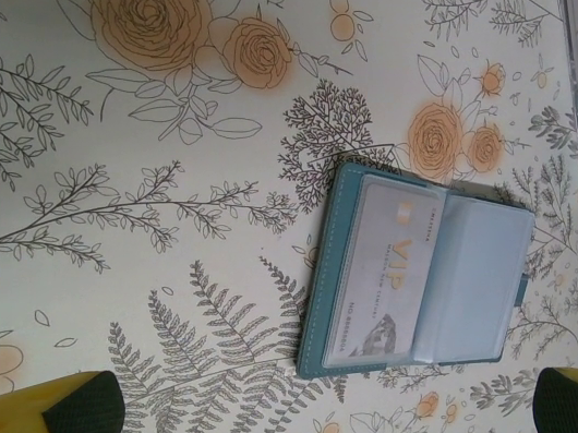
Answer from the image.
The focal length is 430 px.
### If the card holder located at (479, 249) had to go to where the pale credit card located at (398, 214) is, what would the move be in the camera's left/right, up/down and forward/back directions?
Left by 0.052 m; up by 0.018 m; back by 0.033 m

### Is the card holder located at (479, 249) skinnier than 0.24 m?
Yes

